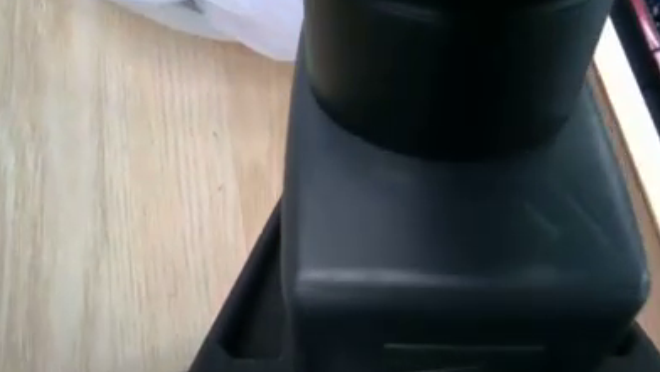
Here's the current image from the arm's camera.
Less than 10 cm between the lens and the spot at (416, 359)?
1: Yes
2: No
1: Yes
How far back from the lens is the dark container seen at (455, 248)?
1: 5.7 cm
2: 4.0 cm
1: 5.7 cm
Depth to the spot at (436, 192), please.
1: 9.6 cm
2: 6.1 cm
2: 6.1 cm
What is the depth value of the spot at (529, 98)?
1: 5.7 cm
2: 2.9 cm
1: 5.7 cm
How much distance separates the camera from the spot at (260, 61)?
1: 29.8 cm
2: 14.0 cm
1: 29.8 cm
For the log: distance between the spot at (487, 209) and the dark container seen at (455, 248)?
0.6 cm.
